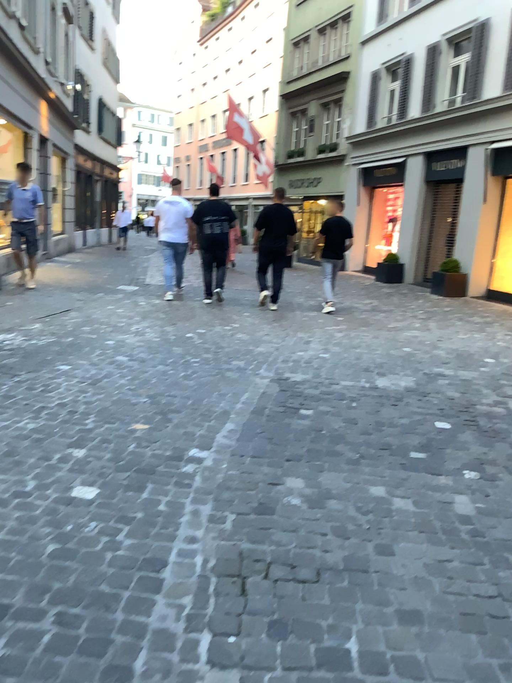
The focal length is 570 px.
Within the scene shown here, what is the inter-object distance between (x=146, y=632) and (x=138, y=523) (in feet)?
2.11

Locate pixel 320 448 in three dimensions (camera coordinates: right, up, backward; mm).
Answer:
(375, -659, -3281)

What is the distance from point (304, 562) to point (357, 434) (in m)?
1.47

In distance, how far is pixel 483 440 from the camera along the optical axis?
354 centimetres

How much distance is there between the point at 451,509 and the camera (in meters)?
2.62

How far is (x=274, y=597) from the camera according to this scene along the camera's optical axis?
1929mm

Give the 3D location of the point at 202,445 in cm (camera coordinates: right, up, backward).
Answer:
(-30, -63, -322)

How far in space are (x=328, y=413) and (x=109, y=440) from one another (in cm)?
150

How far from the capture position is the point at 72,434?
3.19 meters

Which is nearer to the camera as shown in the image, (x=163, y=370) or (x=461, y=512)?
(x=461, y=512)

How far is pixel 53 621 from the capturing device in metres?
1.74

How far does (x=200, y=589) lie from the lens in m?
1.96

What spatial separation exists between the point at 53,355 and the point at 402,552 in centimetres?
349

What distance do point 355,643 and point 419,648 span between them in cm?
19

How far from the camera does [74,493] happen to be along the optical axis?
2.53 metres

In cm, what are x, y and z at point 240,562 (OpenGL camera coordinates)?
(-6, -86, -213)

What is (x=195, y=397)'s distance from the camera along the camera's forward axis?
4.08m

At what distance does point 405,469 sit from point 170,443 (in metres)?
1.30

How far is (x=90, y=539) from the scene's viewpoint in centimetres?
220
